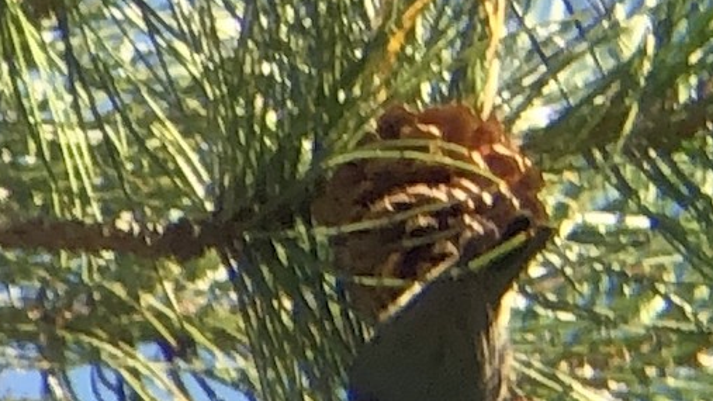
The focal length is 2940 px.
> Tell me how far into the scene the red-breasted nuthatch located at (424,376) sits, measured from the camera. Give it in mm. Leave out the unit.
813
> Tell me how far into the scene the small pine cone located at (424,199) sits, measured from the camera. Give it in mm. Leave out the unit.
847
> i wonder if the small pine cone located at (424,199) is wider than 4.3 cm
Yes
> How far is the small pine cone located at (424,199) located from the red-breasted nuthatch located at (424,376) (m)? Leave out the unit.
0.061
